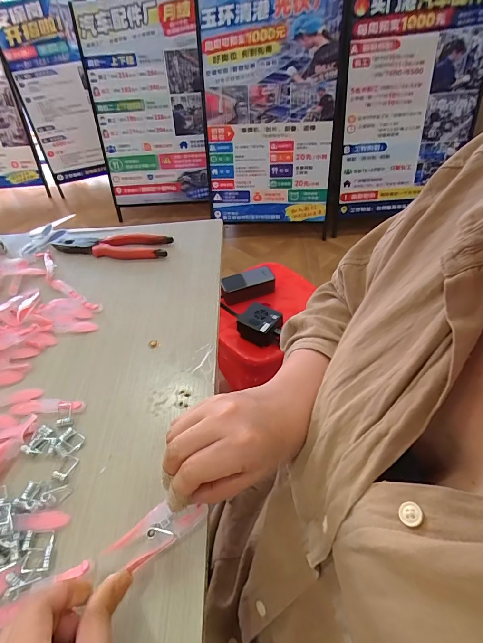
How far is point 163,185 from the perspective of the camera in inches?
68.90

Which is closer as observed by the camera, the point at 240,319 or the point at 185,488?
the point at 185,488

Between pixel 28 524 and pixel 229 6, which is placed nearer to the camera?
pixel 28 524

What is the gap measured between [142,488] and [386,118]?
181.8 centimetres

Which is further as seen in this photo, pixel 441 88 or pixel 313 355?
pixel 441 88

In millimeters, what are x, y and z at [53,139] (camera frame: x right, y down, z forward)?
(-1045, -1013, 1929)

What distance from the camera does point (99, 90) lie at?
1.513 meters

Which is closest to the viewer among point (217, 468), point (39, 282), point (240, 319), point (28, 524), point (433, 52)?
point (217, 468)

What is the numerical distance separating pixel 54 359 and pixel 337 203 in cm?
155.5

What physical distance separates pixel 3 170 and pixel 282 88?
1659 millimetres

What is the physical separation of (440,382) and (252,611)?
0.855 ft

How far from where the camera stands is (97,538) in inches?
10.68

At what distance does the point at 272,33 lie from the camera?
1.513 meters

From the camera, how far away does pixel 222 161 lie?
153.9cm

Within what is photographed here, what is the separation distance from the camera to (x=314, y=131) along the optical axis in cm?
157.4

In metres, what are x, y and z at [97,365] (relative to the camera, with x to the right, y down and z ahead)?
(-0.159, 0.049, 0.382)

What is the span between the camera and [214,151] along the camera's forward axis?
4.970 ft

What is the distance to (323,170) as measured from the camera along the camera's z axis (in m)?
1.602

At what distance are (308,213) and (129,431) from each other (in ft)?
5.018

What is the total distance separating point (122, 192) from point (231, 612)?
1780 mm

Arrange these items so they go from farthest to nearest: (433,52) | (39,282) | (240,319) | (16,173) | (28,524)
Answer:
(16,173) > (433,52) > (240,319) > (39,282) > (28,524)

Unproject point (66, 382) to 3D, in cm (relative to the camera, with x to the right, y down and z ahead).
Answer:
(-18.4, 6.5, 36.5)

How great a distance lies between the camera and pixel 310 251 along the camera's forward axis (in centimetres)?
163.8
